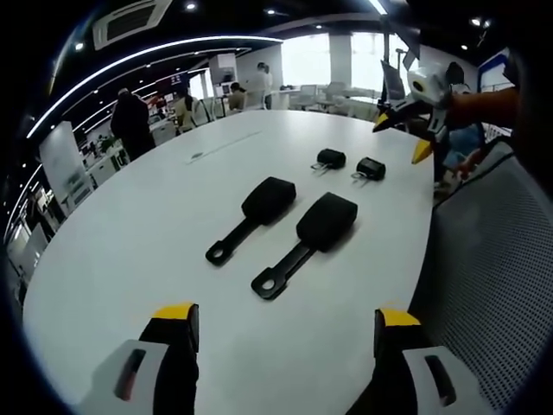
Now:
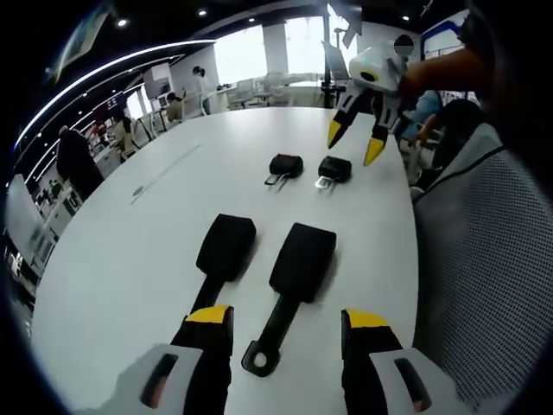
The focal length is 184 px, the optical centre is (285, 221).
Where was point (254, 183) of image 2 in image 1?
[302, 166]
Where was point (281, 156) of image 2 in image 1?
[328, 150]
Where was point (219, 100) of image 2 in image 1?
[281, 100]
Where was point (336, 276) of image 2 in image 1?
[351, 240]
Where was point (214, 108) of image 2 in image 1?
[275, 106]
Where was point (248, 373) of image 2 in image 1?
[255, 295]
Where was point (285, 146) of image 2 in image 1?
[334, 146]
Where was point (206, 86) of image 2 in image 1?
[270, 83]
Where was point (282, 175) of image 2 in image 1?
[326, 164]
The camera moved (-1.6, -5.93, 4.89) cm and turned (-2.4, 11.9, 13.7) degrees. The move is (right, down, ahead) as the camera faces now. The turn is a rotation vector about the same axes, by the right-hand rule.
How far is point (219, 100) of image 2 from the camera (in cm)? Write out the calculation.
Match in image 1: (281, 100)
Lens distortion: too large to triangulate
Depth ≈ 294.4 cm
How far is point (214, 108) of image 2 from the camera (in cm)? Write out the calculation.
Match in image 1: (275, 106)
Lens distortion: too large to triangulate
Depth ≈ 289.5 cm
